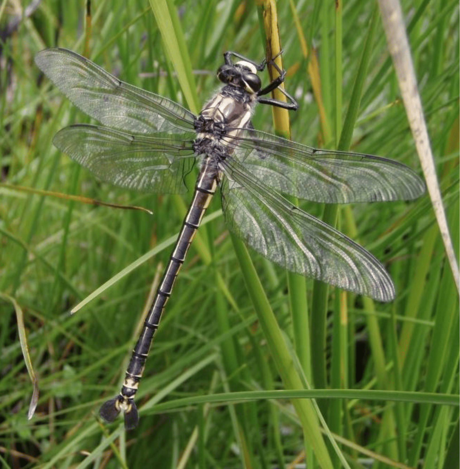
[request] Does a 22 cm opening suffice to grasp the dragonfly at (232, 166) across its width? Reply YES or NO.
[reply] YES.
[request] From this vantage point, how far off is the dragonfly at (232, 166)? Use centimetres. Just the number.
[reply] 19.7
